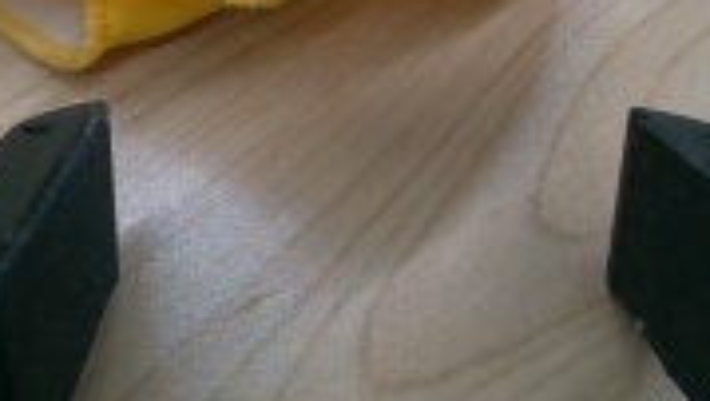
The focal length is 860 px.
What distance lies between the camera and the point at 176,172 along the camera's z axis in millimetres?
112

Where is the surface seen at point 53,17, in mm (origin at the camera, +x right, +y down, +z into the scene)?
(-41, -25, 113)

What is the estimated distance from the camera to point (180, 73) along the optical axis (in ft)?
0.387

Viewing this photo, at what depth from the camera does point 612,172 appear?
117 millimetres

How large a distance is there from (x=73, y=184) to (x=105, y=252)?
0.060 ft

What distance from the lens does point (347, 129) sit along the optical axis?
117mm

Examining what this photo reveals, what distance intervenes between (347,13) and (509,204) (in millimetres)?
36

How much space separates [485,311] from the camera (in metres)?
0.108

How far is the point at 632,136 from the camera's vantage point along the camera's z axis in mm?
91

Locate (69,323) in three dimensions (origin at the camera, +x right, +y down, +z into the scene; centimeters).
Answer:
(-2.6, 1.1, 7.8)

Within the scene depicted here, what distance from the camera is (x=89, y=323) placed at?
83mm

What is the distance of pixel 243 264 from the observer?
10.8 centimetres

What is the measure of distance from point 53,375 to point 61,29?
57mm

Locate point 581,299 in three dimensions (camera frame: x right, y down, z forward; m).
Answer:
(0.027, 0.012, 0.110)

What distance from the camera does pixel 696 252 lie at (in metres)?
0.082

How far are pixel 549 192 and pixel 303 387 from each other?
41 millimetres

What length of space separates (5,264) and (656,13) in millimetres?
101

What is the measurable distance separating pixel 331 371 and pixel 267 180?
1.02 inches
